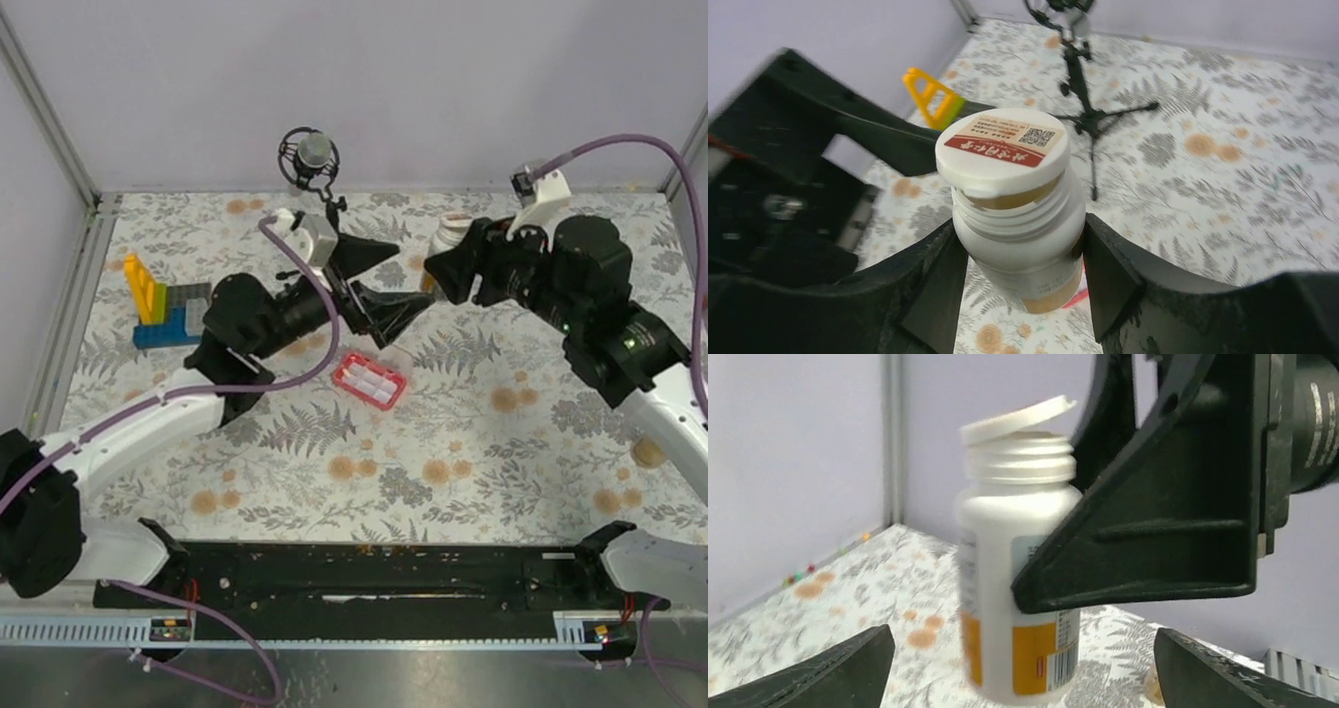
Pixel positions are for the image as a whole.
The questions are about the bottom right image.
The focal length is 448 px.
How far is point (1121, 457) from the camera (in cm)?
14.2
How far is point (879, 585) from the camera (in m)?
0.718
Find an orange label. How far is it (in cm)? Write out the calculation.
Position in the image: (1031, 658)
Opposite edges: (1013, 659), (1048, 659)
Size in the image = 1048 − 1013 = 35 px
Real size ≈ 1.3 cm
Depth = focal length × real size / size in the image = 448 × 1.3 / 35 = 16.6 cm
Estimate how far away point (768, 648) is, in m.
0.575
